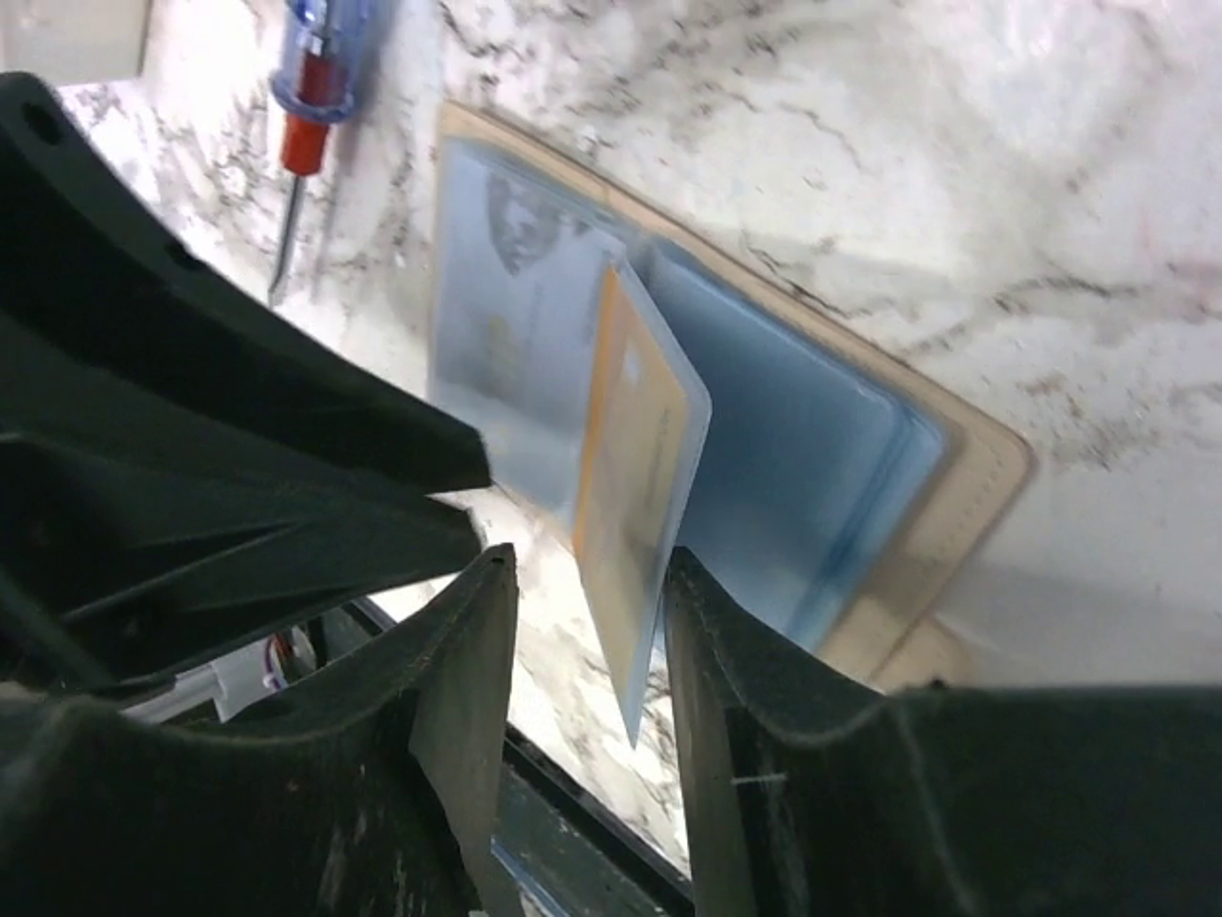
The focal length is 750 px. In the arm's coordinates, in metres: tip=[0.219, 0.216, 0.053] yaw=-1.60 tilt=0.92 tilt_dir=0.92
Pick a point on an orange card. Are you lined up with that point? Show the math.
Orange card: pixel (631, 478)
Going straight down, the gripper lands at: (631, 541)
Error right in the image ≈ -0.001 m
Error up in the image ≈ 0.014 m
Image right, in the arm's axes = (cos(yaw), sin(yaw)) = (cos(-1.60), sin(-1.60)) = (-0.029, -1.000)
Image up, in the arm's axes = (-sin(yaw), cos(yaw)) = (1.000, -0.029)
Move = error right * image right + error up * image up = -0.001 * (-0.029, -1.000) + 0.014 * (1.000, -0.029) = (0.014, 0.001) m
Goal = tip + move = (0.219, 0.216) + (0.014, 0.001) = (0.233, 0.217) m
Distance to move = sqrt(0.014^2 + 0.001^2) = 0.014 m
Lined up (within 0.02 m)? 0.014 < 0.02, so yes
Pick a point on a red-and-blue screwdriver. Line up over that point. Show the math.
Red-and-blue screwdriver: pixel (316, 77)
Going straight down, the gripper lands at: (631, 541)
Error right in the image ≈ -0.137 m
Error up in the image ≈ 0.099 m
Image right, in the arm's axes = (cos(yaw), sin(yaw)) = (cos(-1.60), sin(-1.60)) = (-0.029, -1.000)
Image up, in the arm's axes = (-sin(yaw), cos(yaw)) = (1.000, -0.029)
Move = error right * image right + error up * image up = -0.137 * (-0.029, -1.000) + 0.099 * (1.000, -0.029) = (0.103, 0.134) m
Goal = tip + move = (0.219, 0.216) + (0.103, 0.134) = (0.322, 0.350) m
Distance to move = sqrt(0.103^2 + 0.134^2) = 0.169 m
Lined up before the move (within 0.02 m)? 0.169 >= 0.02, so no
